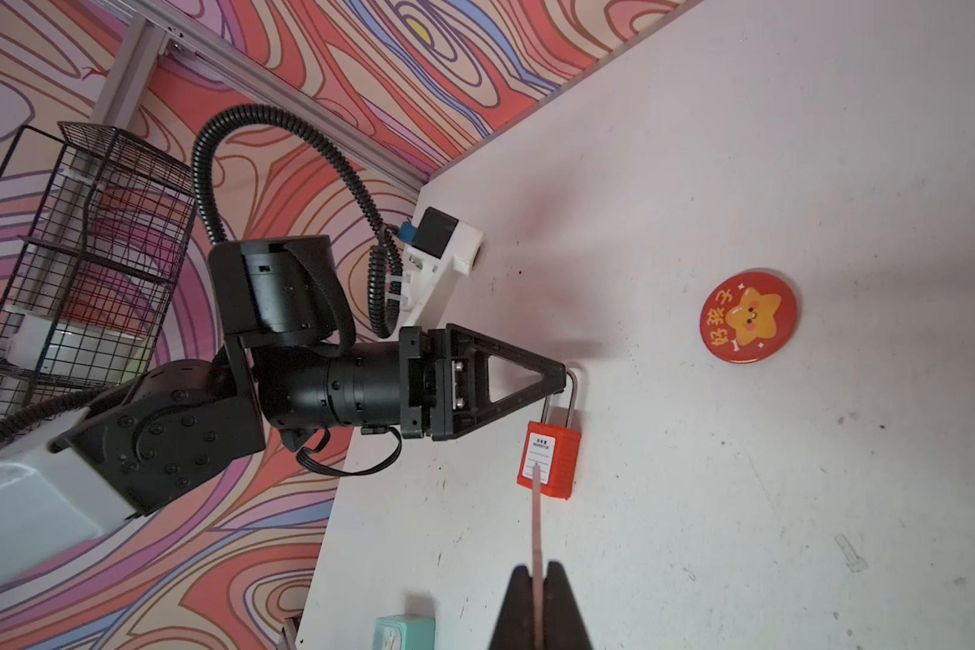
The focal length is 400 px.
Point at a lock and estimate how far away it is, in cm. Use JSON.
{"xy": [553, 443], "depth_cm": 28.4}
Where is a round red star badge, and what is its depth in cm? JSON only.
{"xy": [748, 319], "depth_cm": 21.9}
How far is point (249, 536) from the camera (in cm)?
61.6
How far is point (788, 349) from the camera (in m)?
0.206
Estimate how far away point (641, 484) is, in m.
0.247
